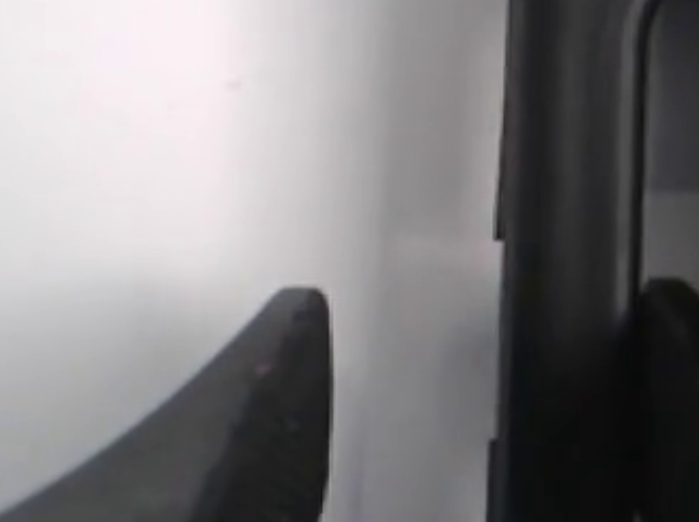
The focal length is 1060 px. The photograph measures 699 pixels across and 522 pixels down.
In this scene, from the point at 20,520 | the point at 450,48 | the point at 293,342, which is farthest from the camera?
the point at 450,48

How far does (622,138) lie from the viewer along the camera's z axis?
10.6cm

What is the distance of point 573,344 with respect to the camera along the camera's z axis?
108mm

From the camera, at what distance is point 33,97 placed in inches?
5.85

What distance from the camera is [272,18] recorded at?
0.15m

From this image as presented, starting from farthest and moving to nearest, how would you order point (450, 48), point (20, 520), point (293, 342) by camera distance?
point (450, 48) → point (293, 342) → point (20, 520)

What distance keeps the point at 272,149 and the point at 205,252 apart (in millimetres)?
17

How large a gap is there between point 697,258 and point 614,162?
0.05 meters

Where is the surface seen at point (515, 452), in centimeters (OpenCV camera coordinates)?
(1.7, 1.9, 11.0)

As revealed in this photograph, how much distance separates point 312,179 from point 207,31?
25 mm

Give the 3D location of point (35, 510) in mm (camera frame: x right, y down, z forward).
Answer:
(-21, 16, 78)

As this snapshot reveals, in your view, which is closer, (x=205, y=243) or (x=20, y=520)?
(x=20, y=520)

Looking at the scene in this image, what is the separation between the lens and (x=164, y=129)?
0.487 ft

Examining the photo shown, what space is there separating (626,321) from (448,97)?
50 mm

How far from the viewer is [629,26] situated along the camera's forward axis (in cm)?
10.4

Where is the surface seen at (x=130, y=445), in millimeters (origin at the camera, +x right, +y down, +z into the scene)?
(-16, 14, 85)

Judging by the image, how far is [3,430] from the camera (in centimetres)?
15.4

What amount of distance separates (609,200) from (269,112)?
57 mm

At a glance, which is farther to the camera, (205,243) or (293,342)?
(205,243)

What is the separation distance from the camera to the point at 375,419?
0.15m

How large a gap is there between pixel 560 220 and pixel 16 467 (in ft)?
0.28

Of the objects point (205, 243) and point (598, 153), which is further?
point (205, 243)

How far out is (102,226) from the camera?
0.493ft
